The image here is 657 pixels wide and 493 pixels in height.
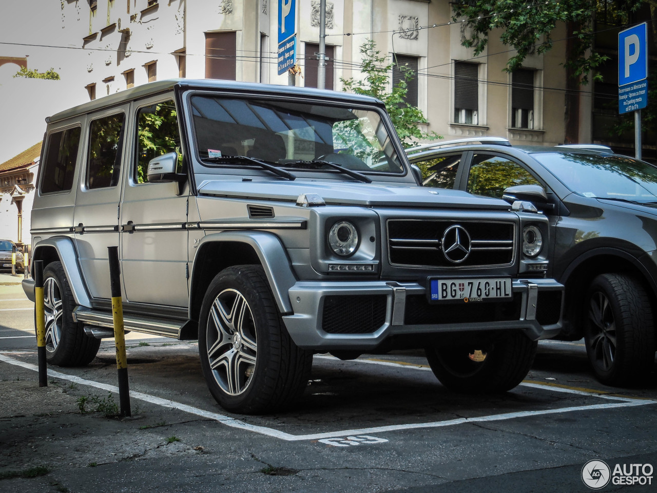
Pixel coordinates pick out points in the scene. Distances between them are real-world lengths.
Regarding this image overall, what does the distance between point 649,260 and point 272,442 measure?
126 inches

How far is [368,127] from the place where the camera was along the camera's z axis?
22.2 feet

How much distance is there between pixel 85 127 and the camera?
7758mm

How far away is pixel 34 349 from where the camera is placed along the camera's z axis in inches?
363

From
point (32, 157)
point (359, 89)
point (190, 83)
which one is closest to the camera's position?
point (190, 83)

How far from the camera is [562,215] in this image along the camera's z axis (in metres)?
6.91

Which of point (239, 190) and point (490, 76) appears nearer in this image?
point (239, 190)

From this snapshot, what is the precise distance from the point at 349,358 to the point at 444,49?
2510cm

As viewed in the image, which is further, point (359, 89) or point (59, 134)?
point (359, 89)

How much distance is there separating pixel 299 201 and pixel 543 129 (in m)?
26.9

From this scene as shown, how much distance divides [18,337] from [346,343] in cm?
711

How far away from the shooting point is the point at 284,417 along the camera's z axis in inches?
202

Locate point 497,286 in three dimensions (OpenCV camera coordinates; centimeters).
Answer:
(100, 24, 510)

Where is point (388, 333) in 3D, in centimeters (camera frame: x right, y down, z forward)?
(33, 47, 471)

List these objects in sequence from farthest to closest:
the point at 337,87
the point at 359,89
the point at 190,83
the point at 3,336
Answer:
the point at 337,87, the point at 359,89, the point at 3,336, the point at 190,83

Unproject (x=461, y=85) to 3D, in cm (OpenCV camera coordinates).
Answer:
(449, -545, 2922)

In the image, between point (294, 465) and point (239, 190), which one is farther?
point (239, 190)

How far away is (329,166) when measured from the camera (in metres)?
6.14

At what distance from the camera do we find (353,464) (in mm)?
4004

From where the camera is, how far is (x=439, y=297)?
4879 millimetres

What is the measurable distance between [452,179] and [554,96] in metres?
23.9

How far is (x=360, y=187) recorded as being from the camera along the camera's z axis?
18.0 ft

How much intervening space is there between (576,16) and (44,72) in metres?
39.3
